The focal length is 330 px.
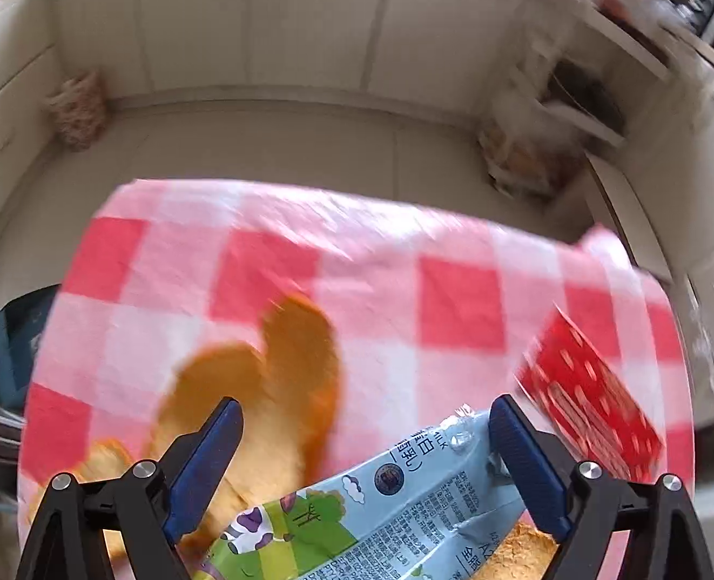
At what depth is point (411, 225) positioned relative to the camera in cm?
20.2

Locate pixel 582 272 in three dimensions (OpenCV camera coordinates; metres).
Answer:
(0.171, -0.016, 0.210)

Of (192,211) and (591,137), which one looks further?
(591,137)

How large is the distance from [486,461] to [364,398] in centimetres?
6.5

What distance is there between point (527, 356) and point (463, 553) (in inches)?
4.73

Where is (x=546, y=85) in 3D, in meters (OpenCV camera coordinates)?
(0.489, -0.549, 0.641)

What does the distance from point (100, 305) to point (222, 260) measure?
7.7 cm

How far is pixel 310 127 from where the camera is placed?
35.88 inches

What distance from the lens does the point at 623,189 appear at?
65.2 cm

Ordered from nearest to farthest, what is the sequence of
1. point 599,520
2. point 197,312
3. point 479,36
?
point 599,520 → point 197,312 → point 479,36

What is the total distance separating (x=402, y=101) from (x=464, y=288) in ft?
3.135

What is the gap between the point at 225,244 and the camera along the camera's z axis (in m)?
0.173

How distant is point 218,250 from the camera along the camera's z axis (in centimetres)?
17.0

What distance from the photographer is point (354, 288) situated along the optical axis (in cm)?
17.2

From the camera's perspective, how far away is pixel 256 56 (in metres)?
0.791

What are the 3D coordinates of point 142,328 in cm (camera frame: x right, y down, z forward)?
(-10.9, 1.8, 14.2)

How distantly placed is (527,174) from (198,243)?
95.4 cm

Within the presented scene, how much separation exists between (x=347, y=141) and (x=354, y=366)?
878mm

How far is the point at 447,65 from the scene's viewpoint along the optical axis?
79.2 cm

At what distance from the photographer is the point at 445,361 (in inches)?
6.34

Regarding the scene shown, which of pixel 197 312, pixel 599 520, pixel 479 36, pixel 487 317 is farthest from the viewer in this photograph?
pixel 479 36

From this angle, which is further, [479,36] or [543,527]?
[479,36]

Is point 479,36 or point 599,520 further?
point 479,36
